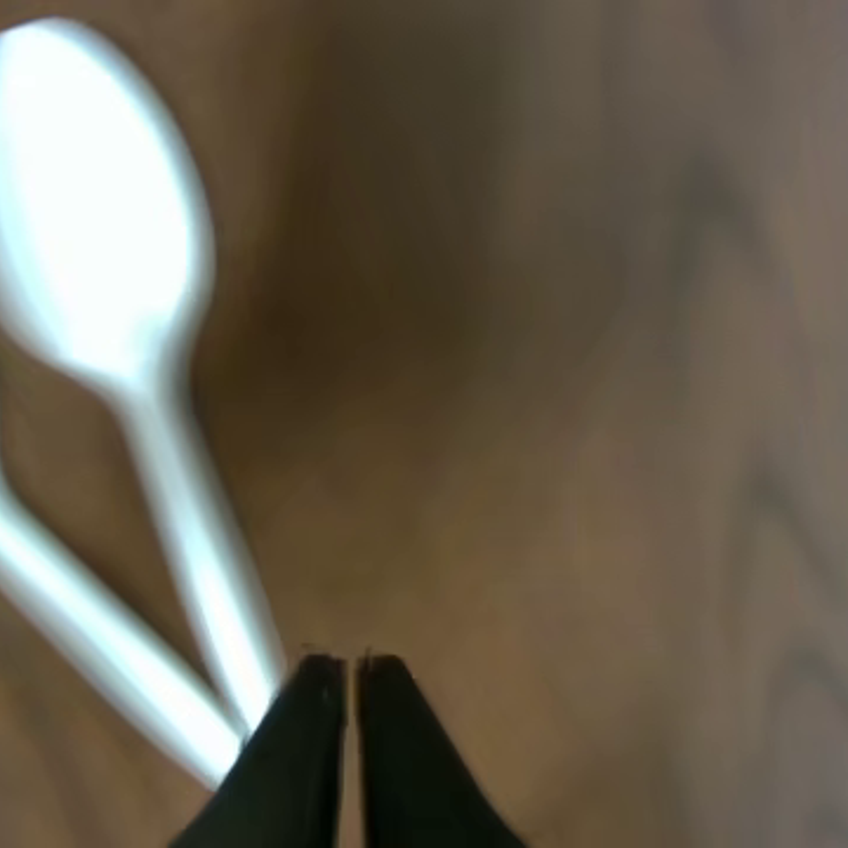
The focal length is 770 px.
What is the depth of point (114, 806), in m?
0.179
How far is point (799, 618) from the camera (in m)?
0.315
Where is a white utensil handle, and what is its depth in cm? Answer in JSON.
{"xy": [224, 601], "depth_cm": 18.2}
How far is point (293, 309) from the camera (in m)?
0.176
